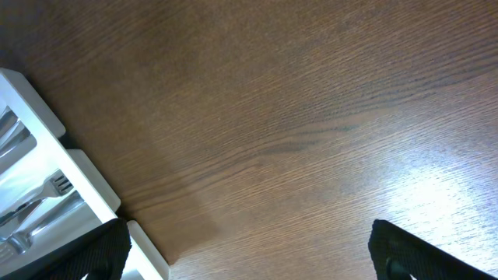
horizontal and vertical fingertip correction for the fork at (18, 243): left by 30.2 centimeters, down by 19.2 centimeters
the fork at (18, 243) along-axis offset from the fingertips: 16.9 centimeters
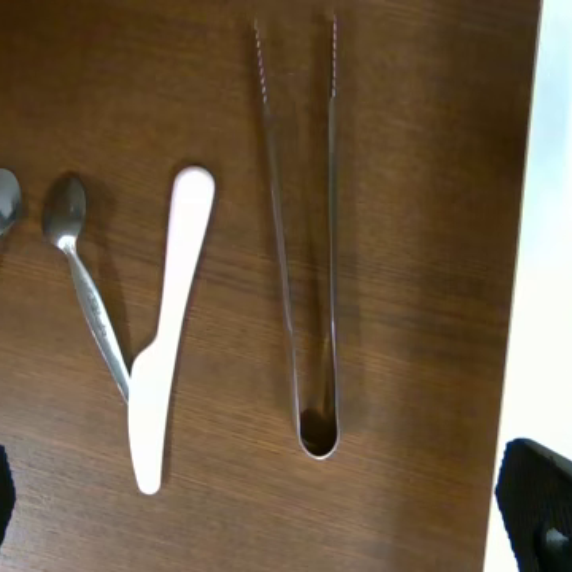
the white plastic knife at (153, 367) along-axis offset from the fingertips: 15.9 centimeters
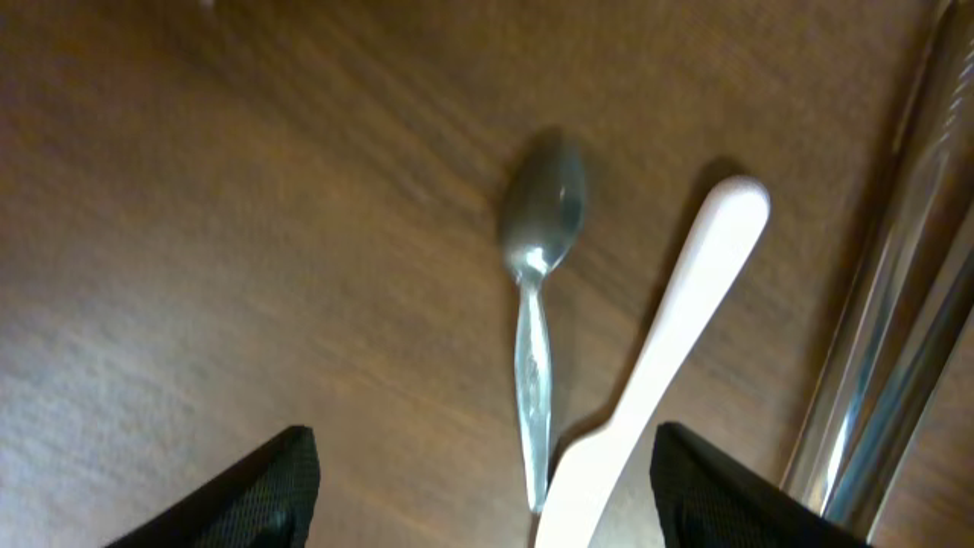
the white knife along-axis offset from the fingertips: 8.5 centimeters
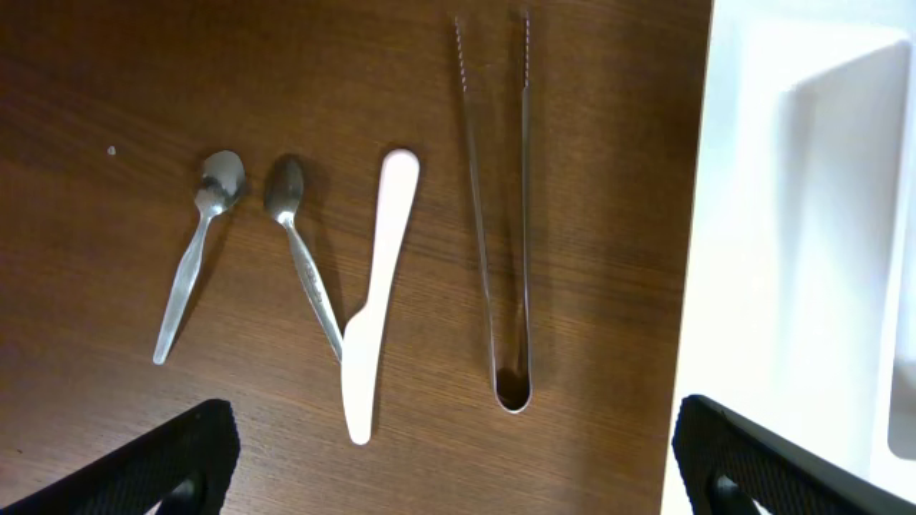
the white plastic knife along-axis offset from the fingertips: 15.9 centimeters
